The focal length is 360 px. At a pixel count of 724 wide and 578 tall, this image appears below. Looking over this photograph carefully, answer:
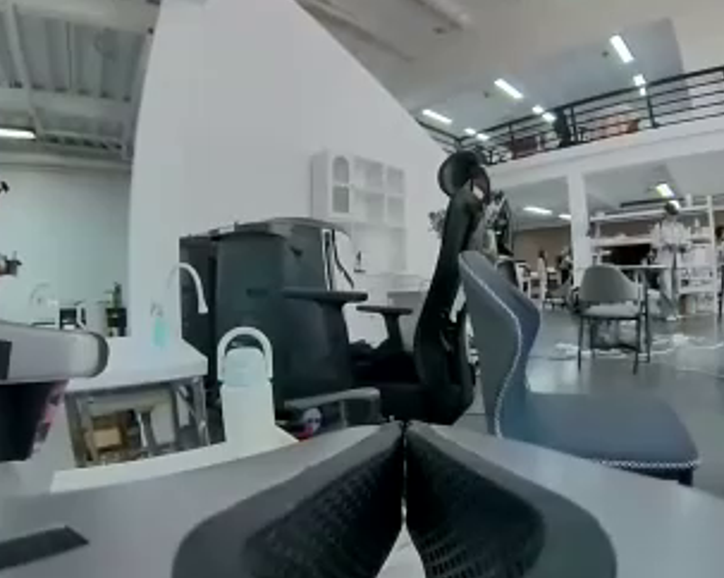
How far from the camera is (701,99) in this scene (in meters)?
3.242

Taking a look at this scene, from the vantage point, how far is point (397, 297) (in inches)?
124.40

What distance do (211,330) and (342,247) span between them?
33.19 inches

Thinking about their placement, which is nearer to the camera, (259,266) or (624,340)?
(259,266)

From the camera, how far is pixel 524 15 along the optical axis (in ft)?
15.678

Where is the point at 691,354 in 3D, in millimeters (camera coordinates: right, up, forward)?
(2650, -611, 2233)

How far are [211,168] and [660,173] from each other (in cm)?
583.2

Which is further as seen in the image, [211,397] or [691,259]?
[691,259]

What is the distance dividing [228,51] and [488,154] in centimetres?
538.3

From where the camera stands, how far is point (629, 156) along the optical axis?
4171 millimetres

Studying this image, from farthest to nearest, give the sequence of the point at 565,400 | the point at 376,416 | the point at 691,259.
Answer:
the point at 691,259
the point at 565,400
the point at 376,416

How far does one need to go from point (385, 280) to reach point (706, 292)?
404.0cm

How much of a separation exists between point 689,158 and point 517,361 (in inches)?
212.20

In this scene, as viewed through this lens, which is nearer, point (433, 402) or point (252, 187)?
point (433, 402)

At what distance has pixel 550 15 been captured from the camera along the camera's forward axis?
4452 millimetres

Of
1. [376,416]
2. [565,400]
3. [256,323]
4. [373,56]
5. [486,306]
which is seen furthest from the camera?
[373,56]

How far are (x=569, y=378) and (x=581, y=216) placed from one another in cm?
377.4

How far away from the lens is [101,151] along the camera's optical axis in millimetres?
3591

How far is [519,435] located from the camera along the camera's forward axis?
0.675m

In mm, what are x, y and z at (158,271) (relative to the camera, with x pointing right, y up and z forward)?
(-1011, 74, 1707)

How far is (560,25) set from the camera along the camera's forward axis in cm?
437.9

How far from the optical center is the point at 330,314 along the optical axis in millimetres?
990

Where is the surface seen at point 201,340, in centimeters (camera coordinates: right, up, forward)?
(-85.4, -28.0, 188.4)
